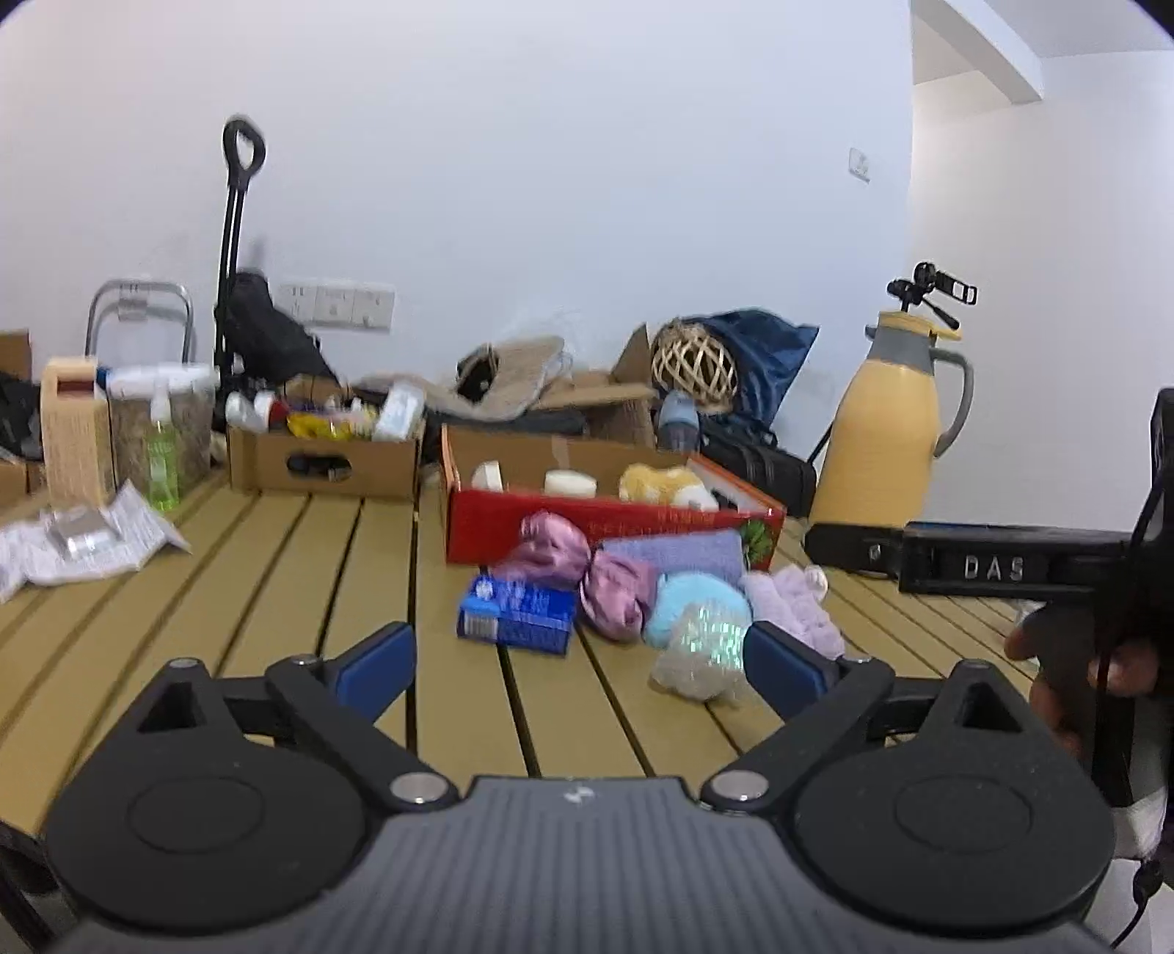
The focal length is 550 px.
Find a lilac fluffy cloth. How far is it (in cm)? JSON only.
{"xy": [784, 597], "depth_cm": 39.6}
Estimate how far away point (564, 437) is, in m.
0.710
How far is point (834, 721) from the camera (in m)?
0.073
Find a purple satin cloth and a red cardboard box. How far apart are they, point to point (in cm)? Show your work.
Purple satin cloth: at (617, 588), depth ≈ 37.6 cm
Red cardboard box: at (483, 521), depth ≈ 44.3 cm
Gap across the image ≈ 11.3 cm
Depth gap = 44.3 - 37.6 = 6.7 cm
Distance = √(gap across the image² + depth gap²) = √(11.3² + 6.7²) = 13.1 cm
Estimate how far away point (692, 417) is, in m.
0.899
